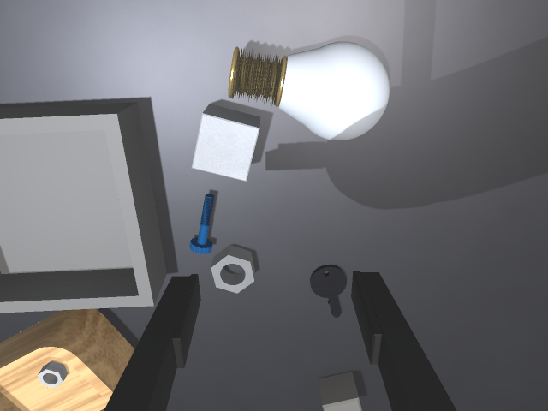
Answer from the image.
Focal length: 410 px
The nut located at (231,278) or the bulb located at (318,86): which one is farther away from the camera?
(A) the nut (B) the bulb
Answer:
(A)
How far does the camera sit from the cube located at (226,142)?
(A) 12 inches (B) 18 inches (C) 26 inches (D) 8 inches
Answer:
(D)
Between the tray located at (70,343) and the bolt located at (202,239), what's the distance?
(A) 6 inches (B) 4 inches (C) 3 inches
Answer:
(B)
What distance separates the key located at (329,285) from the camera?
(A) 23 inches (B) 33 inches (C) 16 inches (D) 11 inches
Answer:
(D)
Depth to the tray located at (70,343), please.
(A) 4 inches (B) 16 inches (C) 10 inches (D) 6 inches
Answer:
(C)
Would you say the spot at pixel (175,5) sits under 17 inches away from the camera?
(A) No (B) Yes
Answer:
(B)
hey which is further back, the spot at pixel (519,93) or the spot at pixel (291,86)
(A) the spot at pixel (291,86) (B) the spot at pixel (519,93)
Answer:
(B)
how far is the spot at pixel (291,86) from the key located at (329,285) in real life
(A) 6 inches (B) 4 inches
Answer:
(A)
